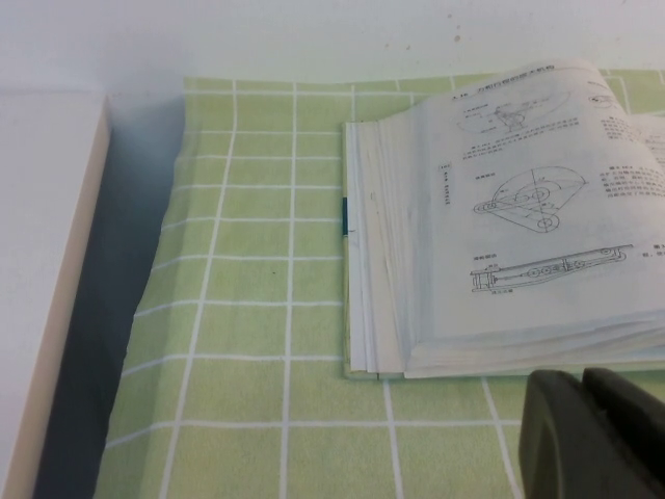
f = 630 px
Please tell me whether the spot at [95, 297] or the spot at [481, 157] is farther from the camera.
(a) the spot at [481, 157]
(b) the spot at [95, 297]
b
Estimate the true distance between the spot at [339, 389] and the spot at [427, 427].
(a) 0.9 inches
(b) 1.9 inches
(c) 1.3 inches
b
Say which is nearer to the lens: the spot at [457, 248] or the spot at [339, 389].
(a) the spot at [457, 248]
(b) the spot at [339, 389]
b
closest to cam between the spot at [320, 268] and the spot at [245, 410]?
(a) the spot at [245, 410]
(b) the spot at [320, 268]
a
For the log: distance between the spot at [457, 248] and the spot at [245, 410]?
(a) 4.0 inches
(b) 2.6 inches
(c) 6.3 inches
c
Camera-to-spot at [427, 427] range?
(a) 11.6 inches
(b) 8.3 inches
a
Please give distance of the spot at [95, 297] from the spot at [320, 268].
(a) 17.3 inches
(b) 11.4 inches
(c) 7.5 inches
a
